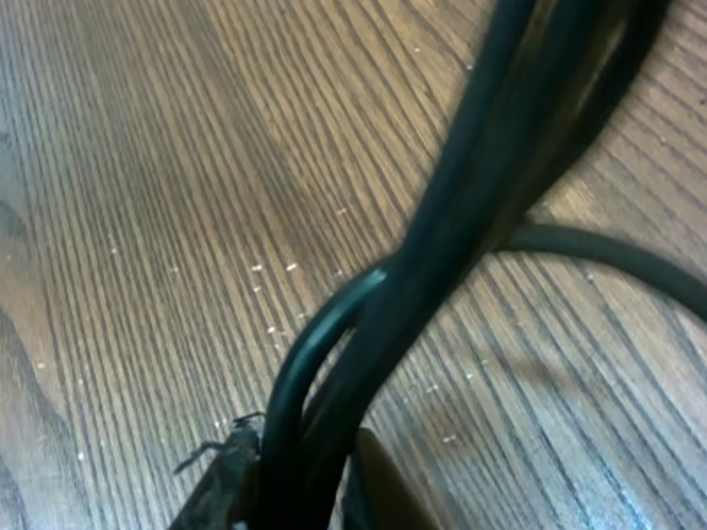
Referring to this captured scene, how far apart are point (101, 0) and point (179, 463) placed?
19.7 cm

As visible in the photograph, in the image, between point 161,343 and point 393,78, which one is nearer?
point 161,343

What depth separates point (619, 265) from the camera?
0.510ft

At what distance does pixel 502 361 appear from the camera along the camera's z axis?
15.1 centimetres

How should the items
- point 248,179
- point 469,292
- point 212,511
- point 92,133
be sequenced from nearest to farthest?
point 212,511 < point 469,292 < point 248,179 < point 92,133

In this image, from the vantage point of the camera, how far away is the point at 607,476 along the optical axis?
0.137 metres

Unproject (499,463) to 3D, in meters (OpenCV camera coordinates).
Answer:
(0.035, 0.048, 0.142)

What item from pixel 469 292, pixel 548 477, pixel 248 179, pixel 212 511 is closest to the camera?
pixel 212 511

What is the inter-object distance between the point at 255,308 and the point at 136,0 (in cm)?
15.3

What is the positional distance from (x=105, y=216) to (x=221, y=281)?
53mm

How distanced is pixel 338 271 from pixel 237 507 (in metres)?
0.106

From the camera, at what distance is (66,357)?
0.173 meters

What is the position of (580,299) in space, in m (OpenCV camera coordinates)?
(0.059, 0.009, 0.154)

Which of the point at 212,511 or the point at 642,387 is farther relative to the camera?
the point at 642,387

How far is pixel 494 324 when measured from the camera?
0.509ft

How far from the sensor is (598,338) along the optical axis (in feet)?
0.490

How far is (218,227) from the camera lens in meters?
0.182

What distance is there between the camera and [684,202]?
15.9cm

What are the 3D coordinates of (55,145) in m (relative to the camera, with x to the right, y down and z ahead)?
(-0.113, -0.045, 0.208)

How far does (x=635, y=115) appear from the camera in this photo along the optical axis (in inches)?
6.78

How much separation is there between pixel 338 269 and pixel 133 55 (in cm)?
12.9

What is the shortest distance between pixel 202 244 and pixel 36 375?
0.213 ft
